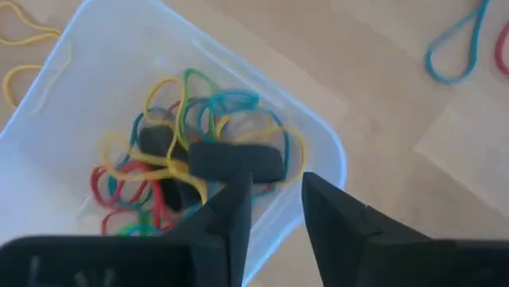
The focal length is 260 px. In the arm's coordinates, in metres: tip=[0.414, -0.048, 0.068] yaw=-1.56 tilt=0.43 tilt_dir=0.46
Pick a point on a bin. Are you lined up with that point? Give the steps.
Bin: at (318, 151)
Going straight down, the gripper lands at: (287, 175)
Offset right in the picture ≈ 0.019 m
Offset up in the picture ≈ 0.015 m
Picture right, in the arm's axes = (cos(yaw), sin(yaw)) = (cos(-1.56), sin(-1.56)) = (0.011, -1.000)
Picture up, in the arm's axes = (-sin(yaw), cos(yaw)) = (1.000, 0.011)
Move = offset right * picture right + offset up * picture up = 0.019 * (0.011, -1.000) + 0.015 * (1.000, 0.011) = (0.015, -0.019) m
Target = tip + move = (0.414, -0.048) + (0.015, -0.019) = (0.429, -0.067) m
Length of the move = sqrt(0.015^2 + (-0.019)^2) = 0.024 m
Lined up (within 0.02 m)? 0.024 >= 0.02, so no
